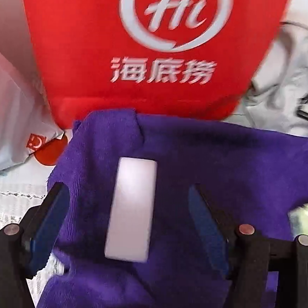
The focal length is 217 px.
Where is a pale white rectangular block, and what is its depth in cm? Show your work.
Position in the image: (131, 210)
Edges: (110, 206), (153, 212)
Apparent span = sqrt((153 - 110)^2 + (212 - 206)^2) = 43 px
Real span: about 3.2 cm
Depth = focal length * real span / apparent span = 217 * 3.2 / 43 = 16.1 cm
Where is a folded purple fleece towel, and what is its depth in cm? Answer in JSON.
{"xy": [231, 178], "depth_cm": 23.0}
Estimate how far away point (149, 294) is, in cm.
14.8
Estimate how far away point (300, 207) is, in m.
0.189
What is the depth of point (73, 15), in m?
0.140
